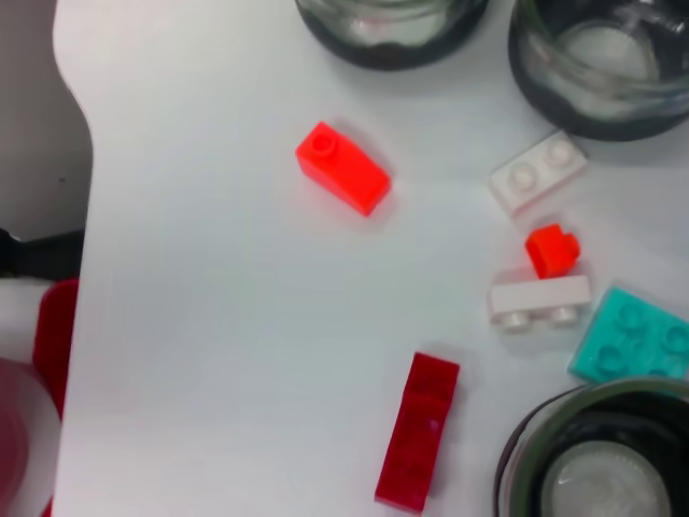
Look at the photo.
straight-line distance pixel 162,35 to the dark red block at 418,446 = 196 millimetres
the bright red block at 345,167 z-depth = 242 millimetres
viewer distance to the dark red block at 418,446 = 216 millimetres
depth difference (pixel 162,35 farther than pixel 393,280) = 37 millimetres
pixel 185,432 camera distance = 231 millimetres
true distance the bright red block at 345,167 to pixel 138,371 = 106 millimetres
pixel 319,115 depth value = 261 millimetres
